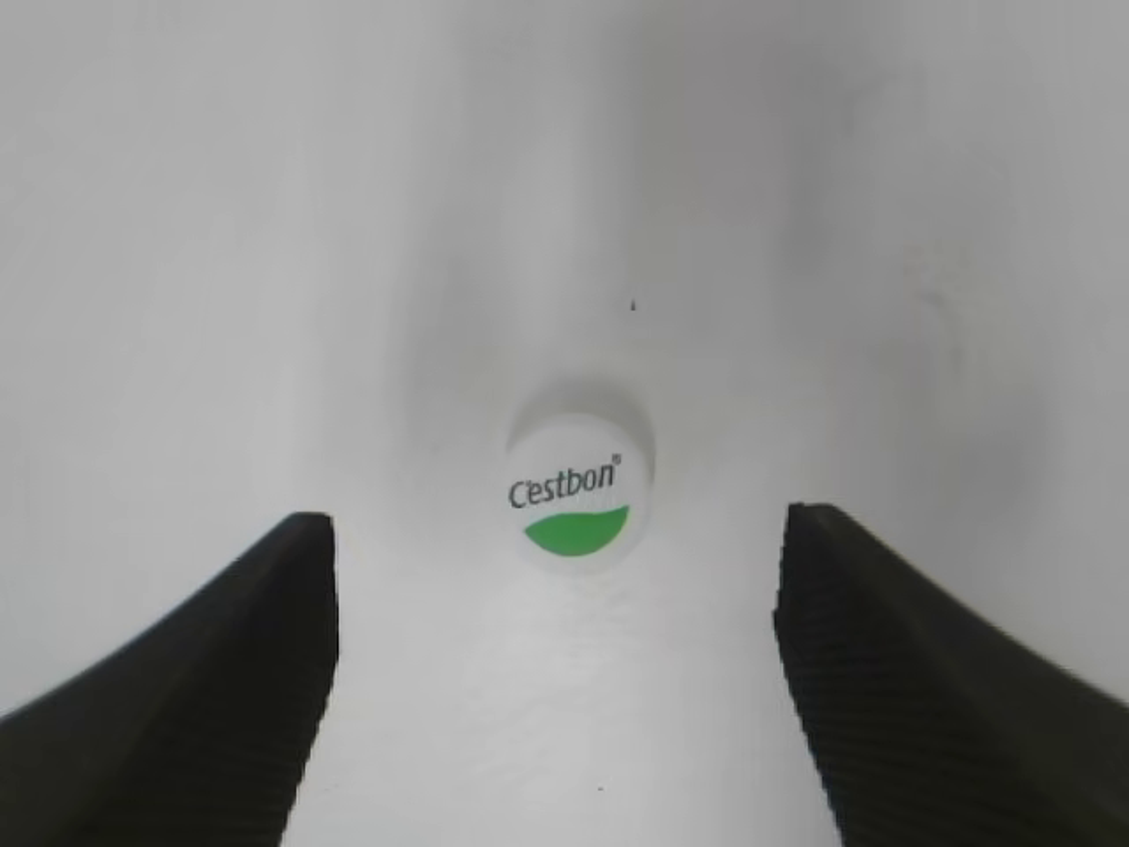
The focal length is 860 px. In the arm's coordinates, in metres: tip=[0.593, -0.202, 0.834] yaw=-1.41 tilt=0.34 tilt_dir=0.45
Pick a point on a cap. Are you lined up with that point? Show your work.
Cap: at (579, 489)
Going straight down, the gripper lands at: (580, 497)
Offset right in the image: about -0.001 m
Offset up in the image: about 0.002 m
Image right, in the arm's axes = (cos(yaw), sin(yaw)) = (cos(-1.41), sin(-1.41)) = (0.160, -0.987)
Image up, in the arm's axes = (-sin(yaw), cos(yaw)) = (0.987, 0.160)
Move = offset right * image right + offset up * image up = -0.001 * (0.160, -0.987) + 0.002 * (0.987, 0.160) = (0.002, 0.001) m
Target = tip + move = (0.593, -0.202) + (0.002, 0.001) = (0.595, -0.201) m
Distance to move = sqrt(0.002^2 + 0.001^2) = 0.002 m
Lined up (within 0.02 m)? 0.002 < 0.02, so yes
